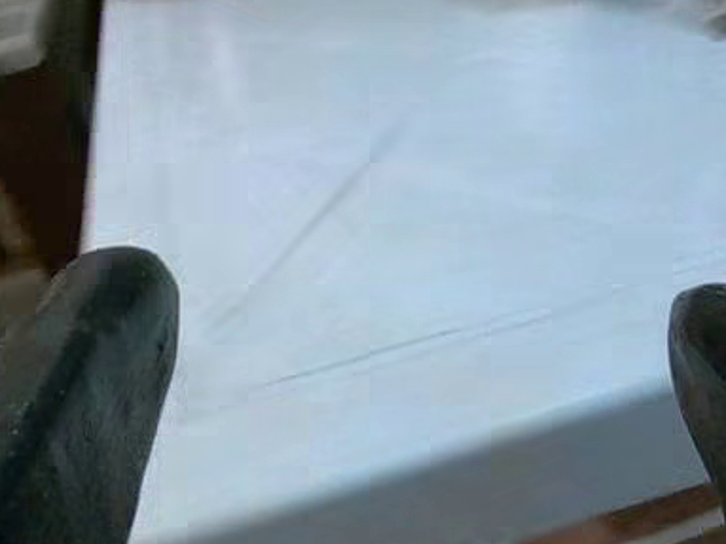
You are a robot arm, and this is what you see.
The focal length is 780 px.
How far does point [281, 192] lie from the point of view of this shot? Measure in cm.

approx. 26.9 cm

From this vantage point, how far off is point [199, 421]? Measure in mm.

approx. 180 mm

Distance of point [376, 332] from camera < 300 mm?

yes

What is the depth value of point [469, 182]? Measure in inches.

approx. 10.1 in

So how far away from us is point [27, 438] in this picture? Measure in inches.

approx. 2.5 in

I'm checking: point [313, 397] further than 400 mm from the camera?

no

